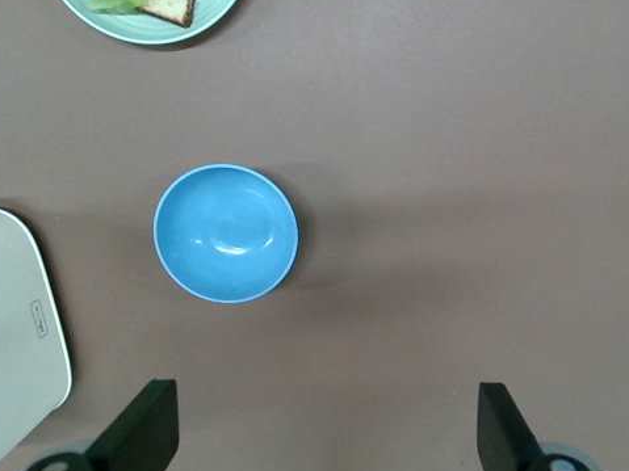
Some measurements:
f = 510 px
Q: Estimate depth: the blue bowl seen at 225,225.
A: Depth: 20.0 inches.
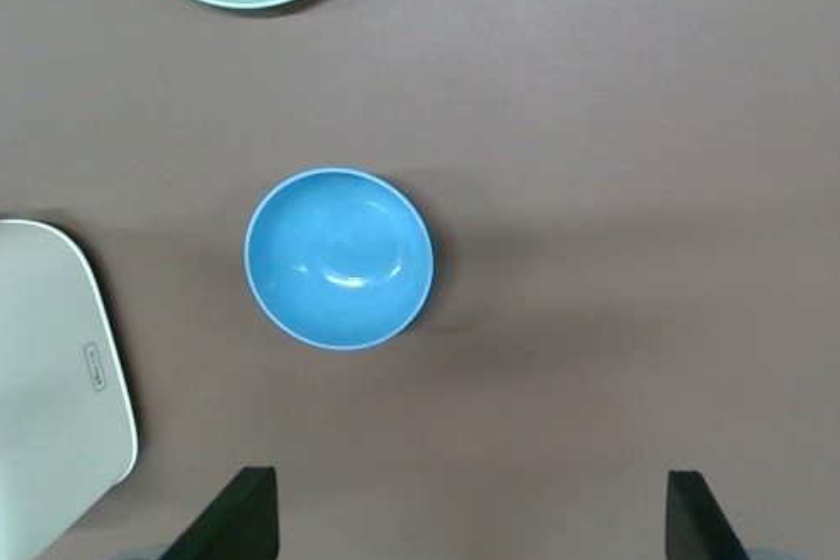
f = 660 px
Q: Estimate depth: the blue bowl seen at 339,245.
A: Depth: 19.8 inches.
